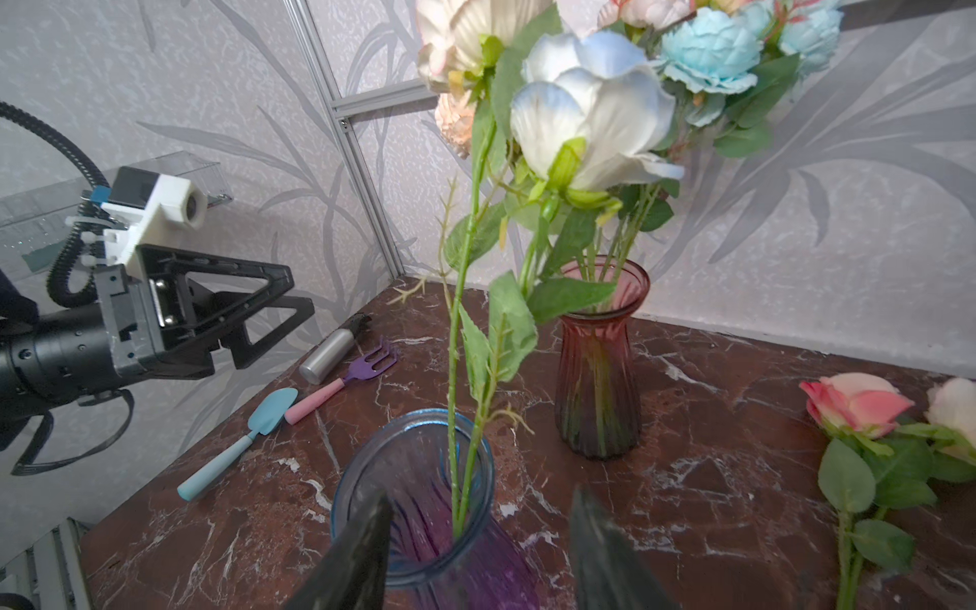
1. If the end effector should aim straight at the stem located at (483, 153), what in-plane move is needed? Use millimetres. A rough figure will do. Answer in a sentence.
Lining the jaws up with the stem located at (483, 153) requires a translation of 2 millimetres right and 73 millimetres up.
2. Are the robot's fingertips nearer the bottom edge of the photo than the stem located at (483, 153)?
Yes.
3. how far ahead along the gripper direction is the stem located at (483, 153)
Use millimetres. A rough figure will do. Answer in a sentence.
The remaining forward travel before the fingers are even with the stem located at (483, 153) is 153 millimetres.
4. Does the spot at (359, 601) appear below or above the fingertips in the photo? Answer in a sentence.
In the photo, the spot at (359, 601) is below the fingertips.
